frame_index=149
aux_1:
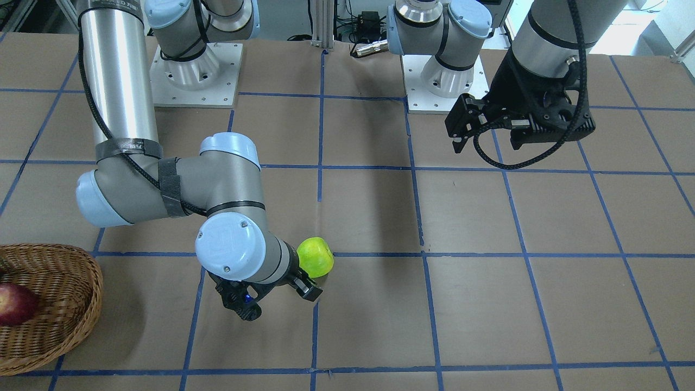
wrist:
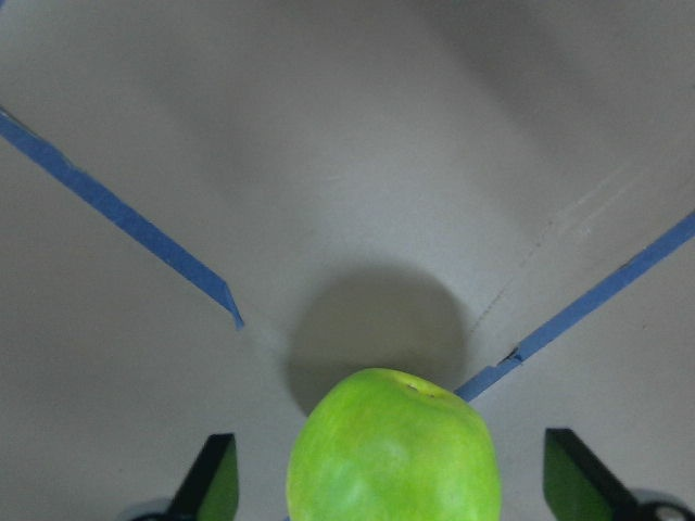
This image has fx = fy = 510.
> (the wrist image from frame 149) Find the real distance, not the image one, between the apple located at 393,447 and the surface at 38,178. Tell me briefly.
Roughly 16.0 cm.
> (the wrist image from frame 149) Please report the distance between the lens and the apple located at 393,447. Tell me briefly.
I'd estimate 16.9 cm.
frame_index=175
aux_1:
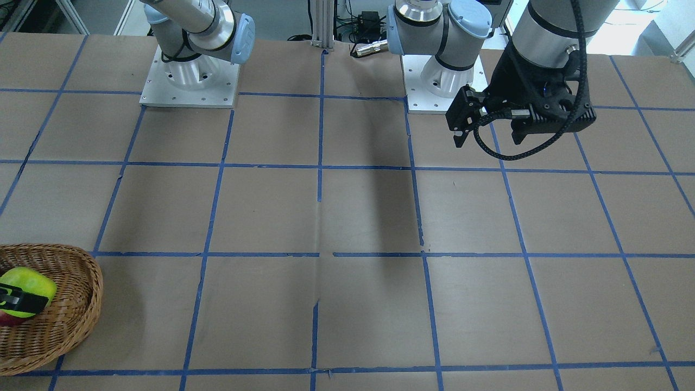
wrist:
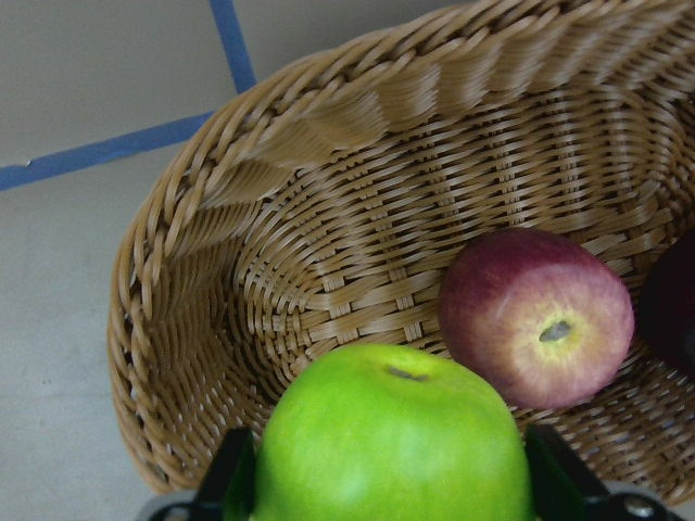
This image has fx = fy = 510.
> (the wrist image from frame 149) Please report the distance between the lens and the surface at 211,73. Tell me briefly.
17.1 cm.
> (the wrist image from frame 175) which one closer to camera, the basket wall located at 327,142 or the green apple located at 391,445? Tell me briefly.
The green apple is closer.
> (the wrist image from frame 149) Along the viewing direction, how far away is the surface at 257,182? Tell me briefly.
18.8 cm.
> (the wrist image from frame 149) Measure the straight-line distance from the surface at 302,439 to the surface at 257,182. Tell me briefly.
The distance is about 10.0 cm.
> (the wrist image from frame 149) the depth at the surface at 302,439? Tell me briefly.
Close to 19.5 cm.
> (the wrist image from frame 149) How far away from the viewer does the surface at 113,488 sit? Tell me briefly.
Roughly 25.4 cm from the viewpoint.
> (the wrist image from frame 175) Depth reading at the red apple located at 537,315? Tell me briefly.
About 19.0 cm.
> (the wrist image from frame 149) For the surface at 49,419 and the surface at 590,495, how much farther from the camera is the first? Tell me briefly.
11.8 cm, approximately.
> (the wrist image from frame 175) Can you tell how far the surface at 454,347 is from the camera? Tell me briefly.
Somewhere near 21.6 cm.
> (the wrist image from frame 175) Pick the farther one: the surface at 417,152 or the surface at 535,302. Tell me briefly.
The surface at 417,152.
